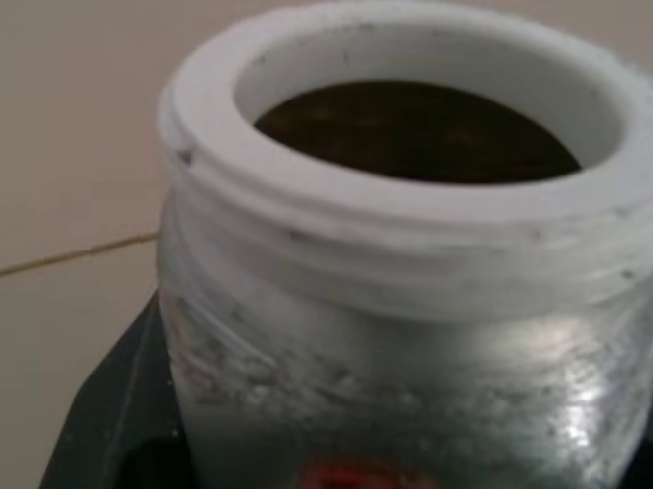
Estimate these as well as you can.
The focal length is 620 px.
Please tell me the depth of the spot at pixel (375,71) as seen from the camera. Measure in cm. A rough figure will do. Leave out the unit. 7
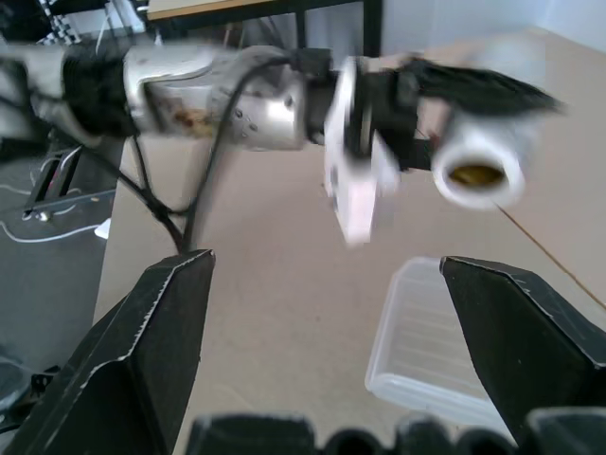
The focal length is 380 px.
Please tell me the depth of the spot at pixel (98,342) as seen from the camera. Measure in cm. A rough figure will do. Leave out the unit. 6
